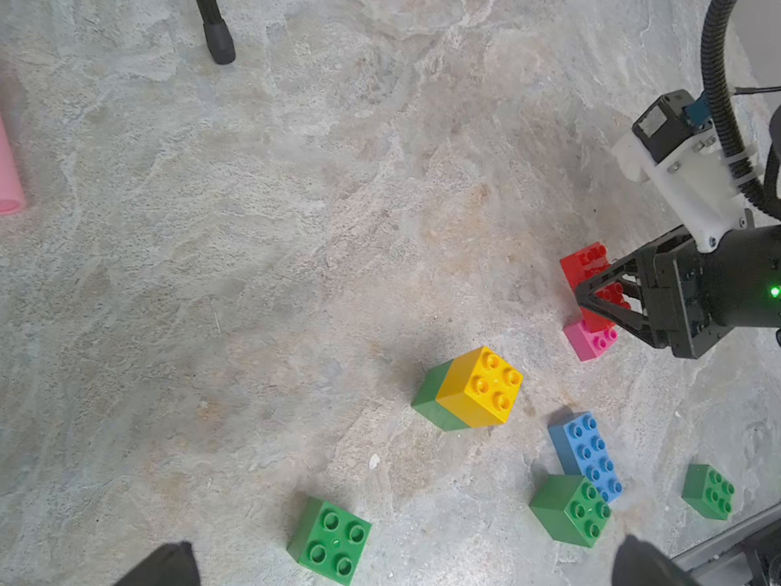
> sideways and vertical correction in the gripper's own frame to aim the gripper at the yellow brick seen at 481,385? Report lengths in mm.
Shift 43 millimetres to the right and 67 millimetres down.
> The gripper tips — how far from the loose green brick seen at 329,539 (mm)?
About 164 millimetres.
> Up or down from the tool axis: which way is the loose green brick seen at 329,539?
Move the gripper down.
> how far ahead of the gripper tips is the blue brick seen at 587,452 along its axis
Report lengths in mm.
The blue brick seen at 587,452: 193 millimetres.
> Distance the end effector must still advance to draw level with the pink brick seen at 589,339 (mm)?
258 millimetres in the pointing direction.
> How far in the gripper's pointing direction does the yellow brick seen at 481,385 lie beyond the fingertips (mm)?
Approximately 147 millimetres.
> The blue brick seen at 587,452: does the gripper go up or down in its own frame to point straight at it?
For pointing at the blue brick seen at 587,452, the required vertical shift in gripper coordinates is down.
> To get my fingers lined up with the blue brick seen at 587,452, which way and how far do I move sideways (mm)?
Around 137 millimetres to the right.
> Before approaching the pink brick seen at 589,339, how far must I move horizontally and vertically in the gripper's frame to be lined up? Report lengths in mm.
Aligning the claw with the pink brick seen at 589,339 in the gripper's frame takes 153 millimetres to the right and 106 millimetres down.
